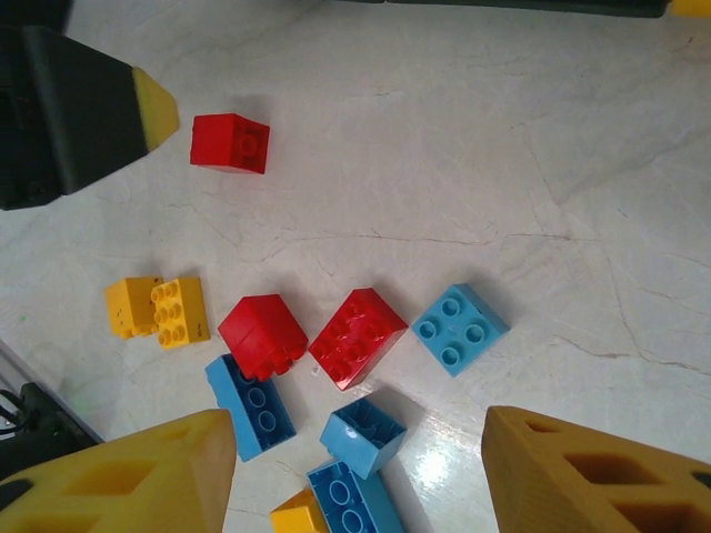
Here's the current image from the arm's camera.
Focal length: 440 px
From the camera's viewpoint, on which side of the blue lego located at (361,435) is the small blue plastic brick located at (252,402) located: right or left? left
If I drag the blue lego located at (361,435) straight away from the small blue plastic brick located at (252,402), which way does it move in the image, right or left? right
